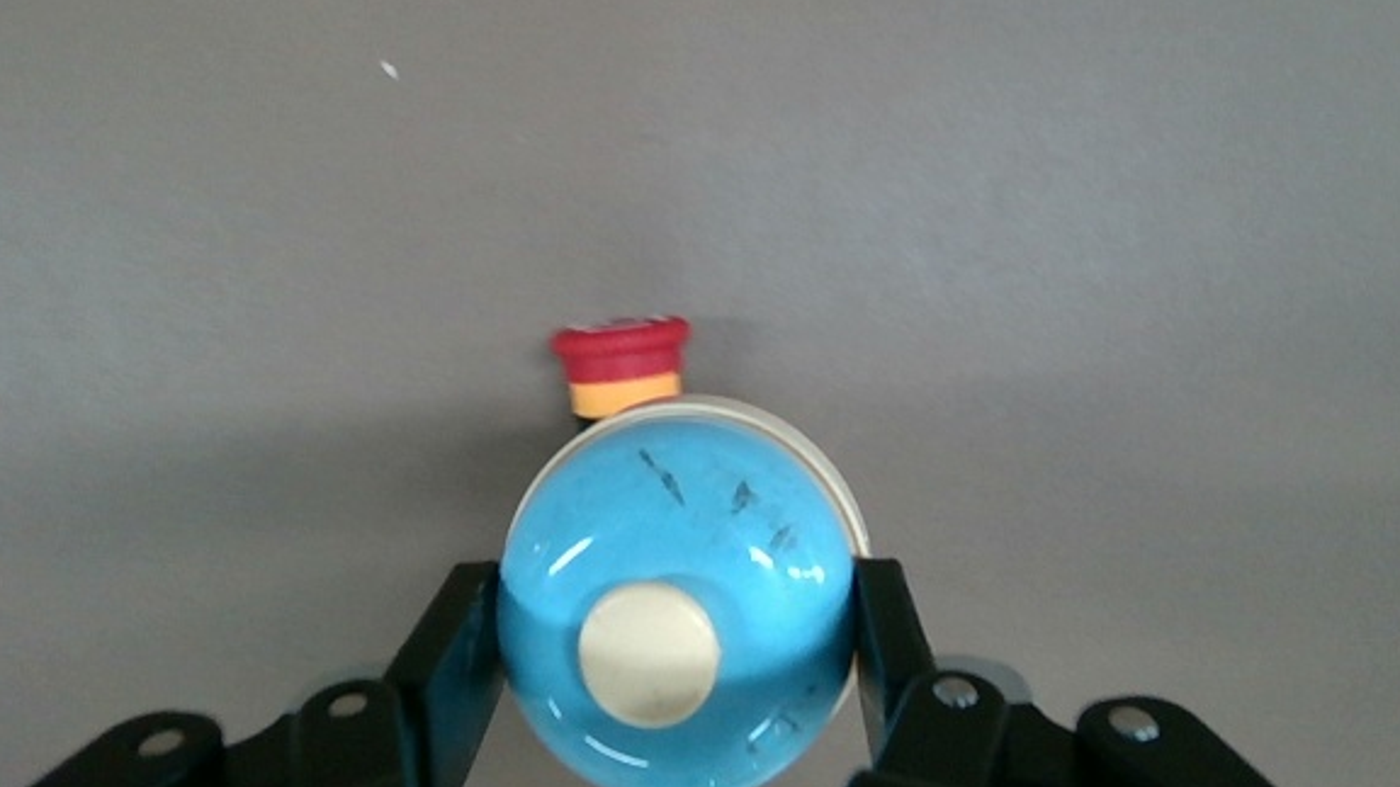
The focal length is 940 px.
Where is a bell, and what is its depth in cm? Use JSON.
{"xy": [676, 625], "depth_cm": 13.1}
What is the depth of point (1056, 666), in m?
0.273
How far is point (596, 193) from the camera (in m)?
0.283
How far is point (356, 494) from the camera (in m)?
0.277
